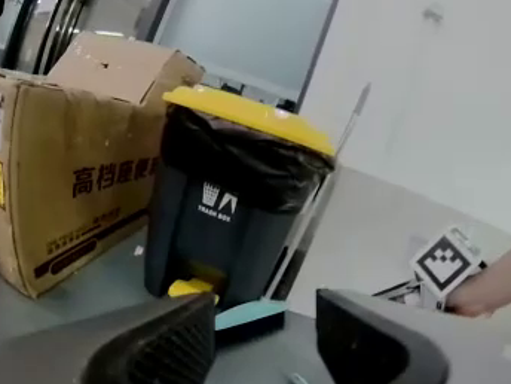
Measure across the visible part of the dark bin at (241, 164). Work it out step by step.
Actual size ~ 33.0 cm
Edge pixels: (154, 190), (300, 209)
Size in the image = sqrt((300 - 154)**2 + (209 - 190)**2) = 147 px
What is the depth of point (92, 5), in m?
1.073
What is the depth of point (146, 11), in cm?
97.6
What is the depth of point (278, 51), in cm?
105.6
